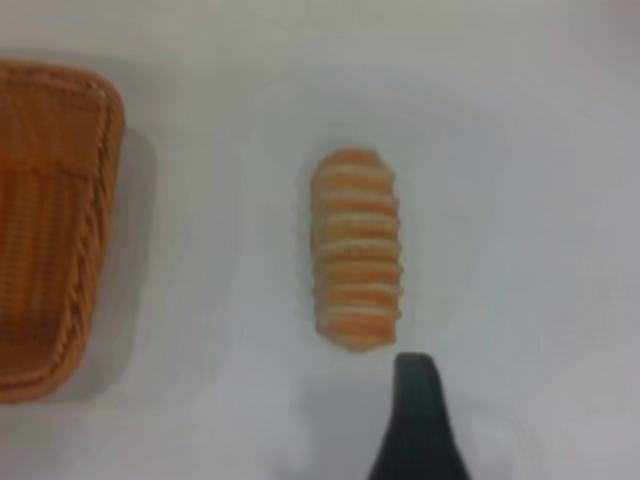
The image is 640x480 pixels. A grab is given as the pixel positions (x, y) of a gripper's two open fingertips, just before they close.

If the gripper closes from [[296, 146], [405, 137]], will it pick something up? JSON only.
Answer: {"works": false, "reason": "misses"}

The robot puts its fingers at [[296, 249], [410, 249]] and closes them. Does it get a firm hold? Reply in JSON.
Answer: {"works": true}

